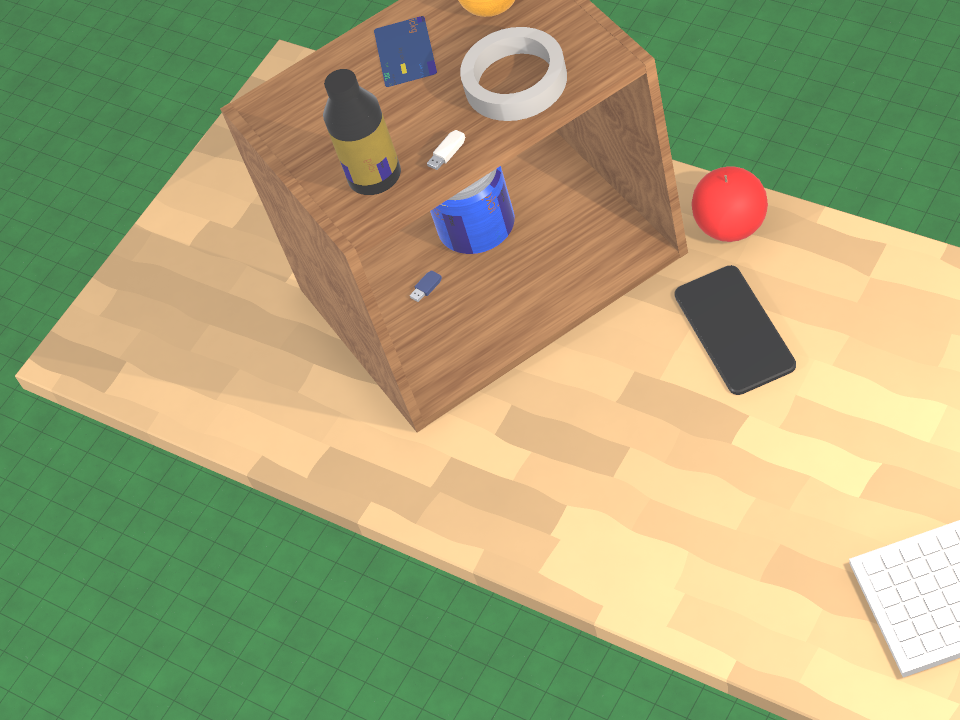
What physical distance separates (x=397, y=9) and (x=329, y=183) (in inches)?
9.25

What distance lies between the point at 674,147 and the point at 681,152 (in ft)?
0.059

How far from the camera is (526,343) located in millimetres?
2099

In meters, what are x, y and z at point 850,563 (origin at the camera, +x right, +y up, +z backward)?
(0.359, -0.197, -1.876)

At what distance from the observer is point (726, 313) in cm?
207.4

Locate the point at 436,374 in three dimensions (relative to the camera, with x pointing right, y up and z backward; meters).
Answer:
(-0.047, -0.016, -2.098)

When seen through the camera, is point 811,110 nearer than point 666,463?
No

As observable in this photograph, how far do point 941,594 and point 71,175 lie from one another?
2260mm

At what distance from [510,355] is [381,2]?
1.819 metres

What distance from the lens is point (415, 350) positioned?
6.964 feet

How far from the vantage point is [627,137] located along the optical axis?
2.061m

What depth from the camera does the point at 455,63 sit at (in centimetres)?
194.5

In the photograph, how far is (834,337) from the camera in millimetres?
2039

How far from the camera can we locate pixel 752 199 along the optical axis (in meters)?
2.085

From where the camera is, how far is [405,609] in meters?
2.974

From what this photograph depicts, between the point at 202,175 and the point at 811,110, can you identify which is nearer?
the point at 202,175

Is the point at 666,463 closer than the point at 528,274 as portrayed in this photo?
Yes
